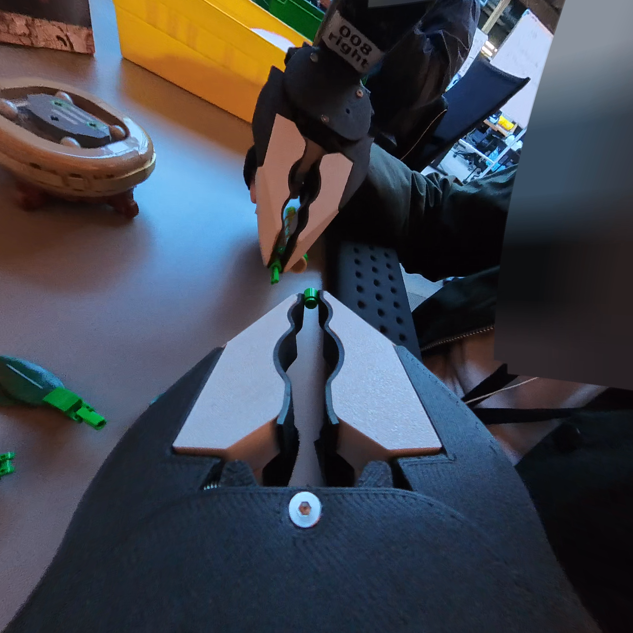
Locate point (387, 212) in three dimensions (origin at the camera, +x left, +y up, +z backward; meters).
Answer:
(-0.086, 0.125, -0.332)

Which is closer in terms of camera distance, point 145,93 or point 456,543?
point 456,543

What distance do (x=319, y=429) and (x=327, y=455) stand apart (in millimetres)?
20

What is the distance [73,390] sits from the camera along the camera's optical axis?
0.144m

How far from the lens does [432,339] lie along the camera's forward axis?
0.340 meters

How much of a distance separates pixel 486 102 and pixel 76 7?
111.8 cm

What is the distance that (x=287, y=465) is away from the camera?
171mm

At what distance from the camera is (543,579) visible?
4.5 centimetres

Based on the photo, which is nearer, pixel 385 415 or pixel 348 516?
pixel 348 516

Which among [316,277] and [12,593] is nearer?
[12,593]

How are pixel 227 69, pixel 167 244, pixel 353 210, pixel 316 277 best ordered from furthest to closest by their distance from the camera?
pixel 227 69
pixel 353 210
pixel 316 277
pixel 167 244

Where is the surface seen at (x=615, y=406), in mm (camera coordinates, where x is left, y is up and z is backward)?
(-214, -65, -198)

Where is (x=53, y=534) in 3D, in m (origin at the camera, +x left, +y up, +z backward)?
(0.112, -0.093, -0.113)

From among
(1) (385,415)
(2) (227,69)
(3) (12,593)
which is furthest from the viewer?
(2) (227,69)

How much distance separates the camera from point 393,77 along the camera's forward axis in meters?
0.787

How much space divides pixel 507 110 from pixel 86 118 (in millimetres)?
4240

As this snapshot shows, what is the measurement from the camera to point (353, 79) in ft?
0.689

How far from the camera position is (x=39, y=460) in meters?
0.124

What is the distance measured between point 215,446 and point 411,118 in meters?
1.140

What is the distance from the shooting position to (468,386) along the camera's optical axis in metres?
0.289

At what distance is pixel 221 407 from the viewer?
74mm

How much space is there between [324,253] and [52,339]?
0.252 m

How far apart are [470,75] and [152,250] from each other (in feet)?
4.747
